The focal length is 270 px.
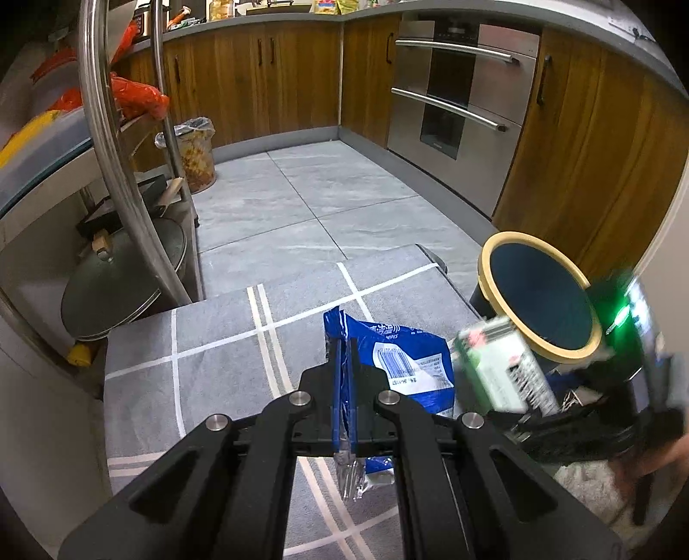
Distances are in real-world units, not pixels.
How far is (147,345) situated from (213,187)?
967mm

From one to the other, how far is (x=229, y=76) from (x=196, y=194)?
0.613m

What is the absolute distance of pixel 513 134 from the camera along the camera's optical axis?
0.522 m

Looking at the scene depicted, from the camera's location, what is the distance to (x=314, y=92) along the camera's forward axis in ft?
3.807

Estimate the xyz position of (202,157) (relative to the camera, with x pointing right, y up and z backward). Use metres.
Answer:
(-0.591, 0.529, -0.919)

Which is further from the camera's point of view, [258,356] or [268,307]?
[268,307]

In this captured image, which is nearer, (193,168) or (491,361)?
(491,361)

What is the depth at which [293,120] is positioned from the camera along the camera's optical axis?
48.63 inches

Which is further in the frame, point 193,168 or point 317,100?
point 317,100

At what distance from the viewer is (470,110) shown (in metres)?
0.612

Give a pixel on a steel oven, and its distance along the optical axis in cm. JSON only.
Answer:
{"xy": [457, 99], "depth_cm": 63.2}

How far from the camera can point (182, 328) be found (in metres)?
0.297

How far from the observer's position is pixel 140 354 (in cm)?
26.3

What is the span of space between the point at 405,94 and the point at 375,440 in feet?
3.393

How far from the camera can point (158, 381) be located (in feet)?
0.799

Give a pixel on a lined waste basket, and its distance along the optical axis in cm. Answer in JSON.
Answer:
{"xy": [196, 151], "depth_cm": 87.9}

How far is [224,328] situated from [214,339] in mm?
19

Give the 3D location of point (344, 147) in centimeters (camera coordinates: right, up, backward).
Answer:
(1.6, 75.0, -135.0)

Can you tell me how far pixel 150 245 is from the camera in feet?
0.902
